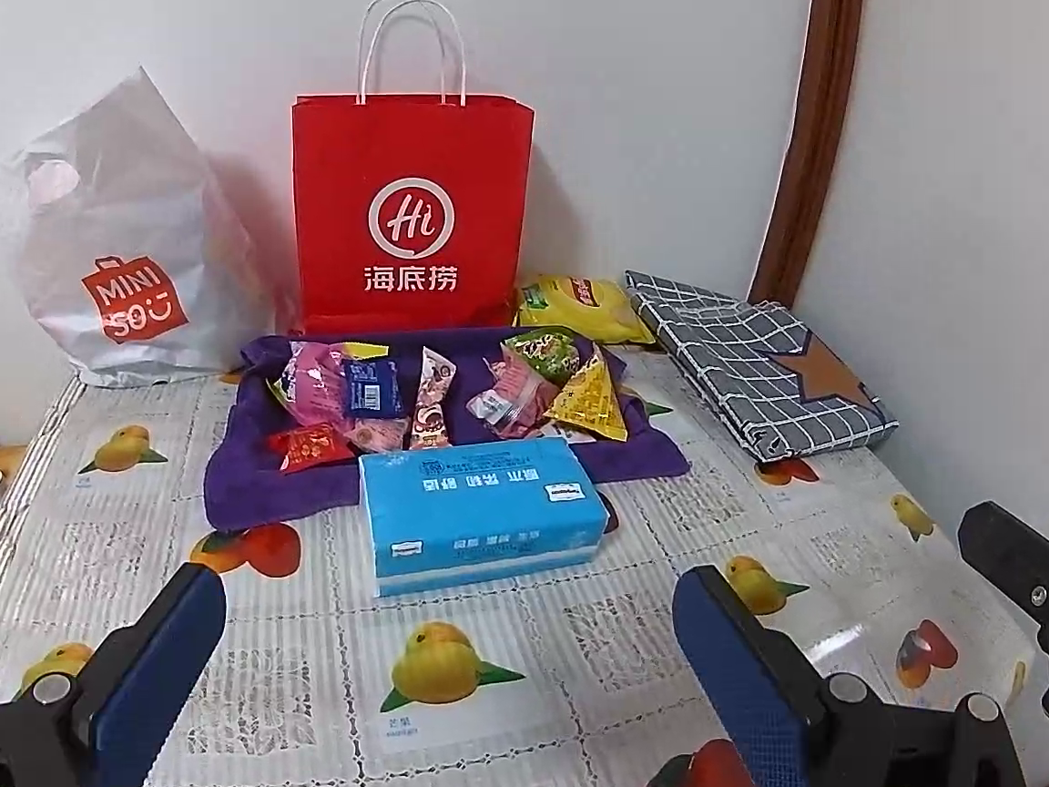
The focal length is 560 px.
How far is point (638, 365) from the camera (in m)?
0.619
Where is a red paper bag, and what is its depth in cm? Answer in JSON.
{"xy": [405, 189], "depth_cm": 50.6}
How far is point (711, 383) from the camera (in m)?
0.536
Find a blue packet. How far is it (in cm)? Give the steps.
Location: (370, 377)
Opposite edges: (372, 358), (375, 418)
Span in pixels = √((375 - 372)² + (418 - 358)²) = 60 px
Actual span ≈ 5.3 cm
Distance = focal length · actual span / span in pixels = 560 · 5.3 / 60 = 49.5 cm
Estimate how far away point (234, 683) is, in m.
0.291
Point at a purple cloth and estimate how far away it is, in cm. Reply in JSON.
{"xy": [249, 493], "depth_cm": 38.6}
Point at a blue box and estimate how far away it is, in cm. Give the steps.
Location: (496, 509)
Opposite edges: (474, 444), (494, 577)
Span in pixels = √((494 - 474)² + (577 - 444)²) = 134 px
Actual span ≈ 9.2 cm
Distance = focal length · actual span / span in pixels = 560 · 9.2 / 134 = 38.4 cm
